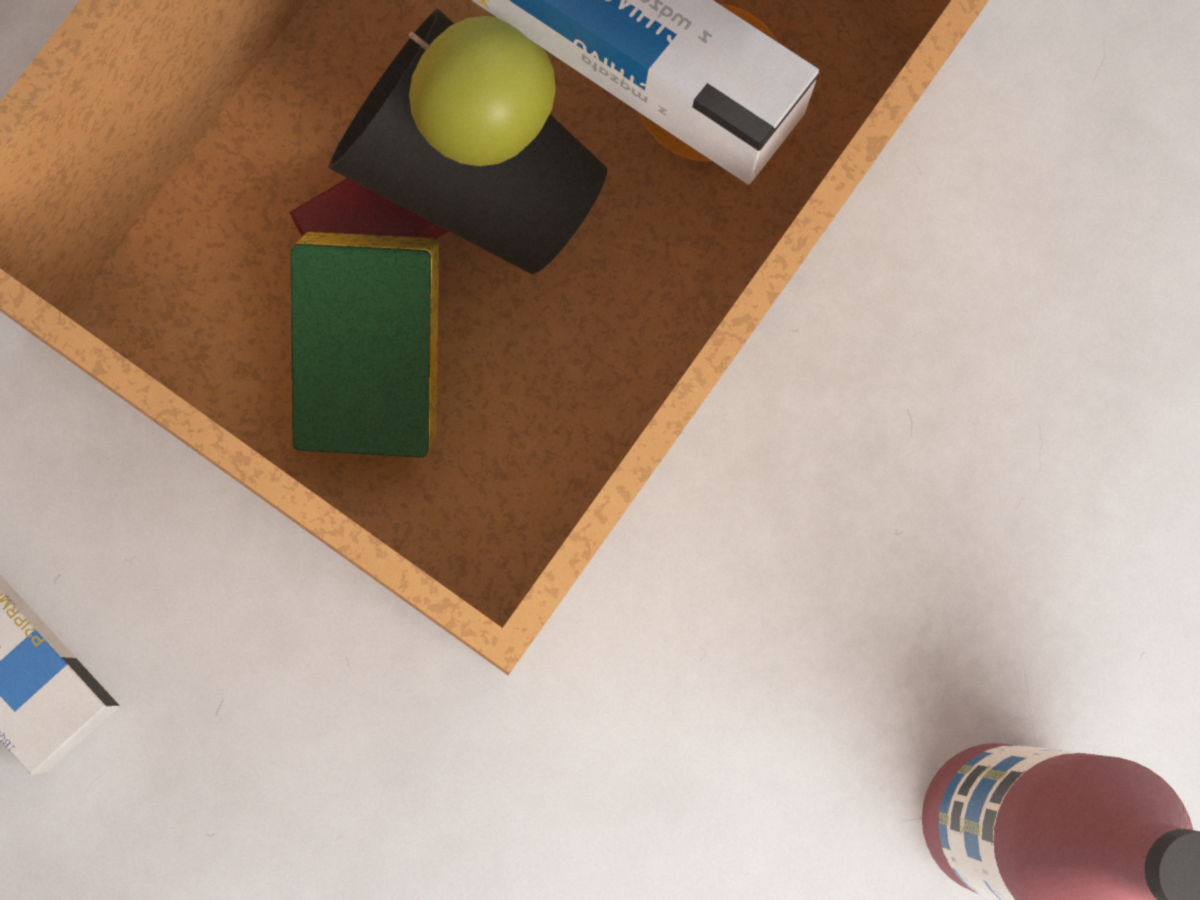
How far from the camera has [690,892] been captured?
1010mm

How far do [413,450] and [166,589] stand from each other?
0.479 feet

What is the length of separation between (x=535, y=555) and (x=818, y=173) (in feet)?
0.808

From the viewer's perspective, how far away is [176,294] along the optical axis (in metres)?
1.029

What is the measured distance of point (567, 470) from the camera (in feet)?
3.374

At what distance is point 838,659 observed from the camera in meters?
1.027

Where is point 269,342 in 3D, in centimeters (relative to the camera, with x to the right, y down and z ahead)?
(-16.7, -5.4, 102.9)

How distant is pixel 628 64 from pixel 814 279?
23.7 centimetres

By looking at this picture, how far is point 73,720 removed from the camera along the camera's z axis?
96.8cm

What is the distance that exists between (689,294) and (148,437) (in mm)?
284

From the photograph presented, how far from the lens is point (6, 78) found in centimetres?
104.1

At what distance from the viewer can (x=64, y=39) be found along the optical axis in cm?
82.1

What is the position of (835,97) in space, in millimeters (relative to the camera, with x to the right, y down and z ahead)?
(123, -184, 1058)

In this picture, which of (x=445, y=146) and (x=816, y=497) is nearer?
(x=445, y=146)

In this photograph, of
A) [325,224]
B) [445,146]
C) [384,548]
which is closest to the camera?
[384,548]

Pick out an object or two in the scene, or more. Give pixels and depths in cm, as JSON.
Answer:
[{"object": "cup", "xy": [466, 197], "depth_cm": 94.2}]

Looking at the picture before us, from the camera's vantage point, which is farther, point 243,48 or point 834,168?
point 243,48

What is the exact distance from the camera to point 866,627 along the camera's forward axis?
1030 mm
